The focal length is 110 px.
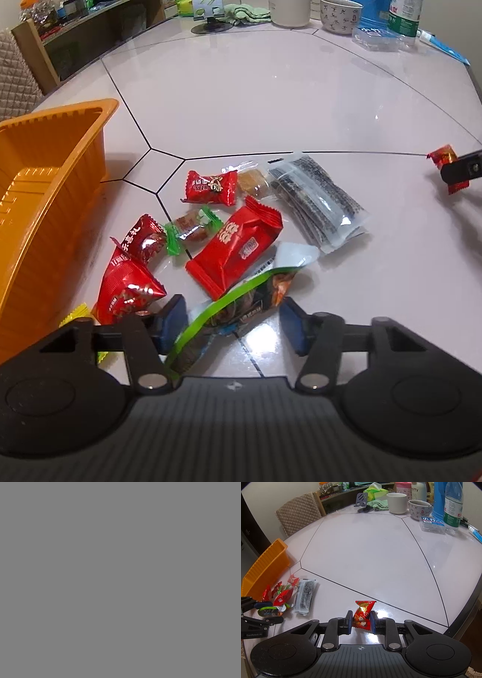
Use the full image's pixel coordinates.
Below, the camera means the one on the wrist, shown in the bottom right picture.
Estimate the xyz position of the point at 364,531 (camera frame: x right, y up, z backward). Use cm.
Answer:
(1.3, 18.6, -34.9)

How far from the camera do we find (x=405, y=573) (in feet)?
0.746

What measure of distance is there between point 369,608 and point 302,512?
4.001ft

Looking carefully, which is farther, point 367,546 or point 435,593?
point 367,546

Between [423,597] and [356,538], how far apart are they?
0.261 metres

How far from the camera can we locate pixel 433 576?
0.208 metres

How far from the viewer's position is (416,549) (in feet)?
0.850

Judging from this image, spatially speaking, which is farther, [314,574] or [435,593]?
[314,574]

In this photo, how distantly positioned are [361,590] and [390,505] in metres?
0.386

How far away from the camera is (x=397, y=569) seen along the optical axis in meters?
0.236

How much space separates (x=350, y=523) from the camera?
1.342 ft

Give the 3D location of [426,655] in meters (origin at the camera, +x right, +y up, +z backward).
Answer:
(0.034, -0.036, -0.043)

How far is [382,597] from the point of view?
20.9 centimetres

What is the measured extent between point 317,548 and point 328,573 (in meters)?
0.146

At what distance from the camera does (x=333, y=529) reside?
0.408 meters

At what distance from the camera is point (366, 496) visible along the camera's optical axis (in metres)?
0.394

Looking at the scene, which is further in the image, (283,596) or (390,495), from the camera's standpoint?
(390,495)

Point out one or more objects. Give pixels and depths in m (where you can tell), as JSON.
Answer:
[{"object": "table", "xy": [369, 557], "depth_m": 0.275}, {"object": "cluttered shelf", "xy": [339, 494], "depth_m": 0.783}, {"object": "quilted chair", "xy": [296, 510], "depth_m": 0.814}, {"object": "water bottle", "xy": [453, 504]}]
